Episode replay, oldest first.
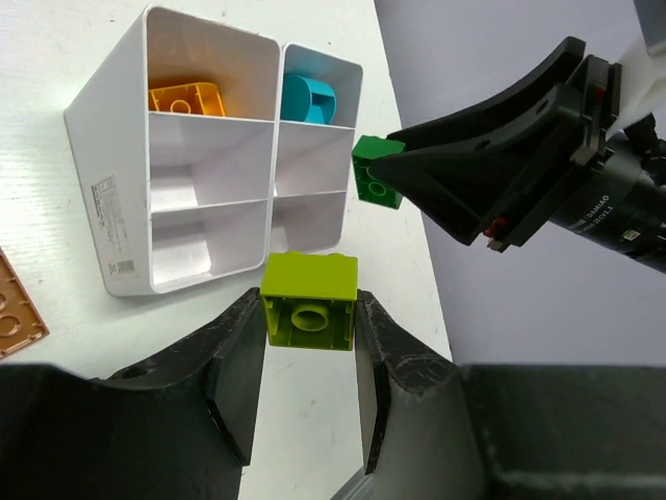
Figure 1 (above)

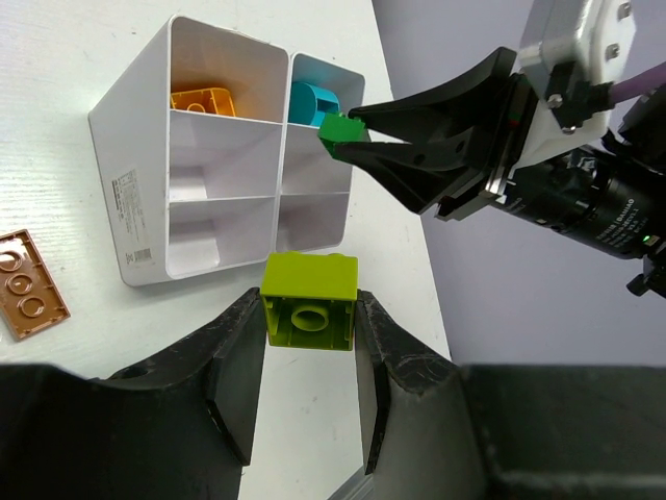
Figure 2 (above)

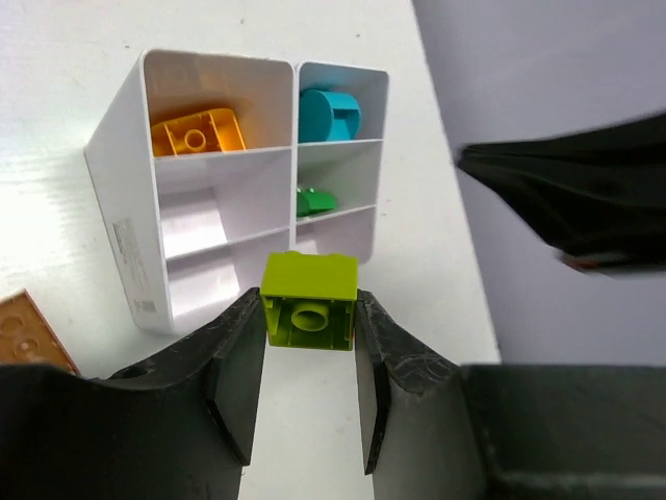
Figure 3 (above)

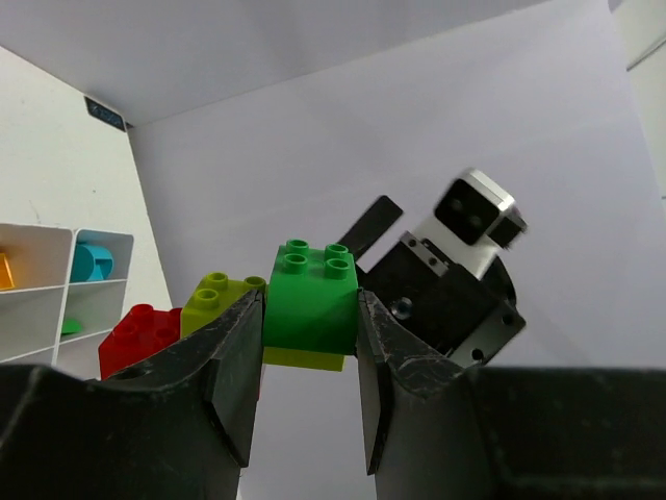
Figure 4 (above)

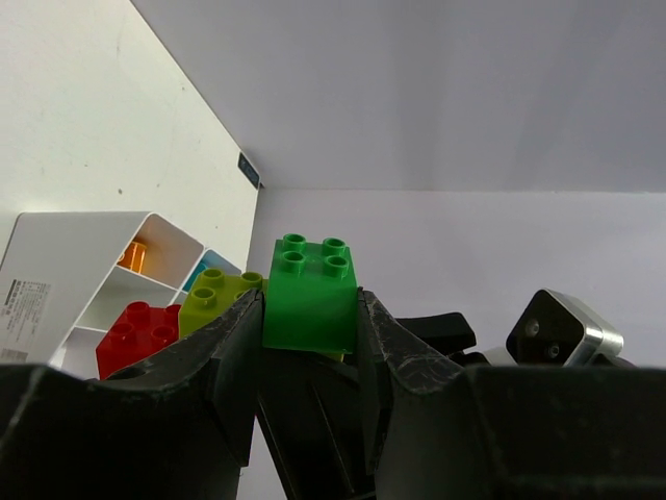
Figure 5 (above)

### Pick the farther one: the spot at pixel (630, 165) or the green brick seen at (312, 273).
The spot at pixel (630, 165)

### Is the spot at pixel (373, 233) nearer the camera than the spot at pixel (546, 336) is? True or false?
False

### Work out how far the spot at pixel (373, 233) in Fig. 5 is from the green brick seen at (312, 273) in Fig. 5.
73.8 cm

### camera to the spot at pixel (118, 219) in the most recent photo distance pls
33.1 cm

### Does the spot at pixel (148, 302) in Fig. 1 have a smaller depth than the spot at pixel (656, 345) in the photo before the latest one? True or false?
True

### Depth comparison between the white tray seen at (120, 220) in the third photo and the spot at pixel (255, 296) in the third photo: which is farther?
The white tray seen at (120, 220) in the third photo

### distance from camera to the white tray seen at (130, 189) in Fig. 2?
28.1 cm

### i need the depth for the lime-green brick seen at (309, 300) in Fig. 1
14.1 cm

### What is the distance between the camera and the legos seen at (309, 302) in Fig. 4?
14.1 cm

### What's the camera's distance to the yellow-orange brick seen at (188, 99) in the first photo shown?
29.0 cm

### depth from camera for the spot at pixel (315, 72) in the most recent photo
56.9 cm

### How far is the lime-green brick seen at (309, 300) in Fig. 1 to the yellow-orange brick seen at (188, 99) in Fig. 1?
21.6 cm

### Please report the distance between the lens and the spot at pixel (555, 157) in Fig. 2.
23.1 cm

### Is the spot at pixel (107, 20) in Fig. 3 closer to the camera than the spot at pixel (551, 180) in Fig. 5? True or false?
True

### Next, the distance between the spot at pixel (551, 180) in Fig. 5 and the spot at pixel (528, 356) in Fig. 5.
70.1 cm

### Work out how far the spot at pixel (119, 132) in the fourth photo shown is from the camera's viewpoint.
75.2 cm

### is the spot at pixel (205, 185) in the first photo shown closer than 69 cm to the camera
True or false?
True

